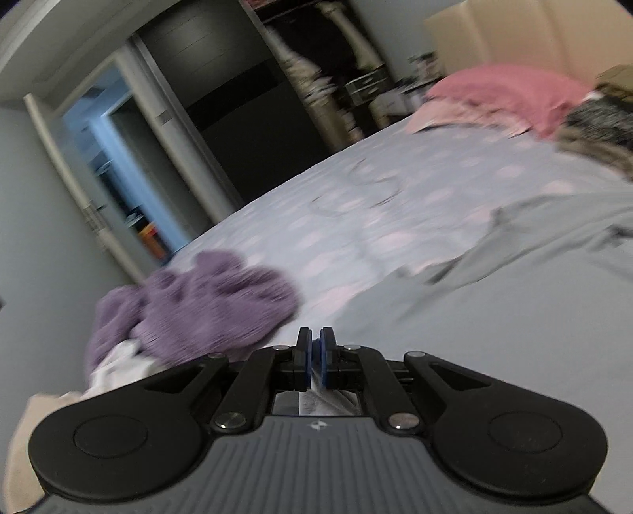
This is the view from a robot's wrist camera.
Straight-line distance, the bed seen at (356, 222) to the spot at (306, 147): 177 centimeters.
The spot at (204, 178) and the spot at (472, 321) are 230 centimeters apart.
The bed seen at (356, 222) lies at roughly 72 centimeters from the camera.
